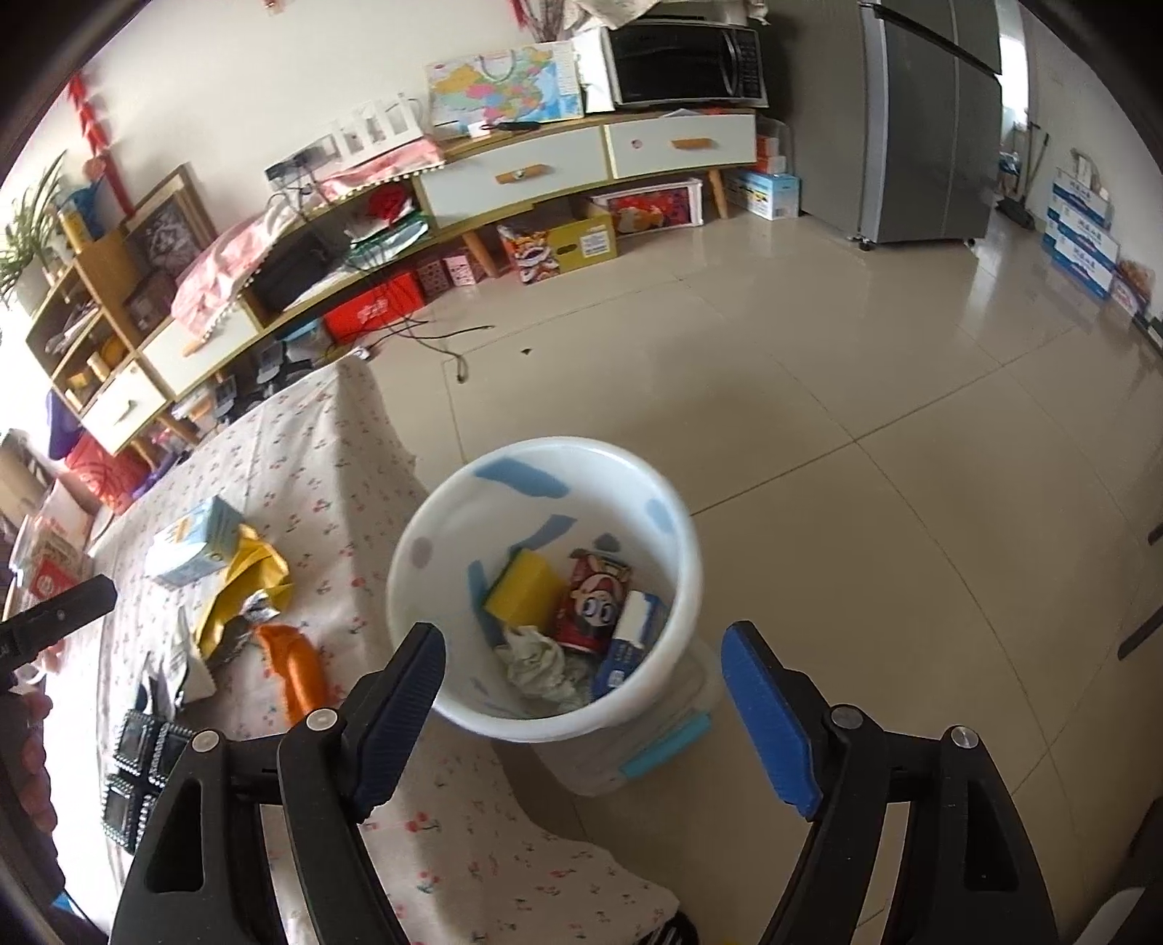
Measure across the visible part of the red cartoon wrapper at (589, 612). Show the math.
Real size ≈ 8.2 cm
Opposite edges: (579, 651), (604, 556)
Apparent size = √((604 − 579)² + (651 − 556)²) = 98 px
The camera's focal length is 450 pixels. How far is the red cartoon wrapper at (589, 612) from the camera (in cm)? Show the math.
Distance = focal length × real size ÷ apparent size = 450 × 8.2 ÷ 98 = 37.7 cm
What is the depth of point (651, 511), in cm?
27.8
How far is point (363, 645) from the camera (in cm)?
22.7
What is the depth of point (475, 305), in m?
1.04
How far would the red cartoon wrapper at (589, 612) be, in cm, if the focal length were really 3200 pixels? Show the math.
Distance = focal length × real size ÷ apparent size = 3200 × 8.2 ÷ 98 = 267.8 cm
